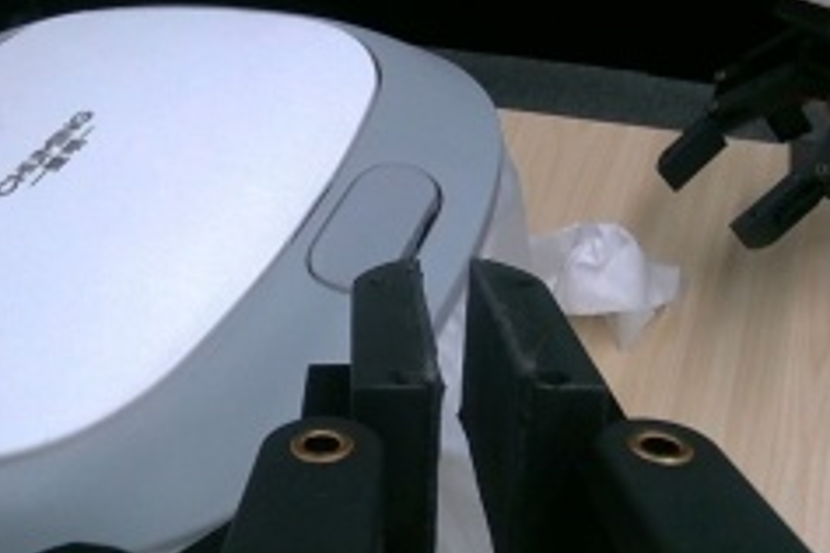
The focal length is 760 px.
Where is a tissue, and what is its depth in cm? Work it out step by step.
Pixel: (607, 281)
Edge pixels: (545, 236), (654, 313)
Span in pixels = √((654 − 545)² + (313 − 236)²) = 133 px
Real span ≈ 7.6 cm
Distance from the camera = focal length × real span ÷ span in pixels = 760 × 7.6 ÷ 133 = 43.4 cm
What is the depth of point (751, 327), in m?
0.436
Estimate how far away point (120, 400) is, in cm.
14.3
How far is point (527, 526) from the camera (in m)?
0.079
